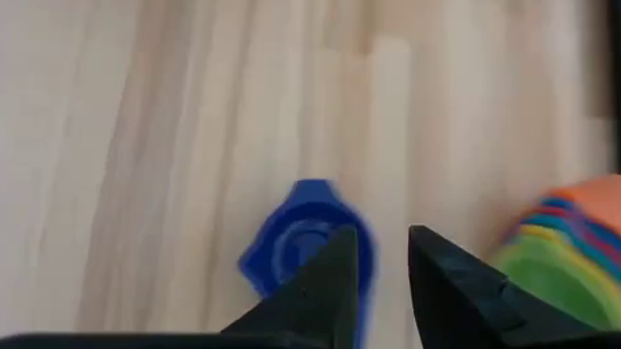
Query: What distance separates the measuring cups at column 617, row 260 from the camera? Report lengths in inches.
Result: It's about 6.3 inches away.
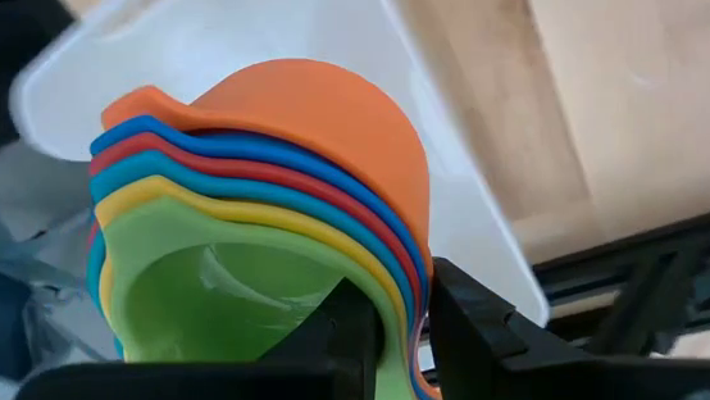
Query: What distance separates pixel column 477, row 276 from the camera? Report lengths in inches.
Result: It's about 10.4 inches away.
